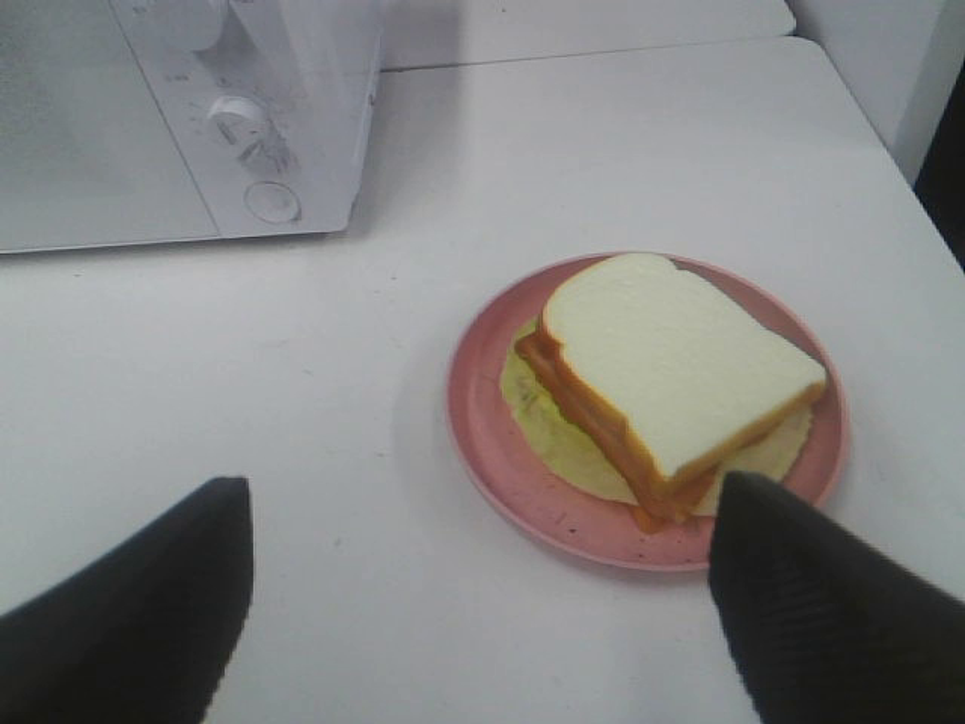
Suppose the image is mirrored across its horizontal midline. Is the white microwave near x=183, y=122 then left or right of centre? left
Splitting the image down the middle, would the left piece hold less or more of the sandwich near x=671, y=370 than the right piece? less
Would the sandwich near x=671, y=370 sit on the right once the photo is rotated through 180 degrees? no
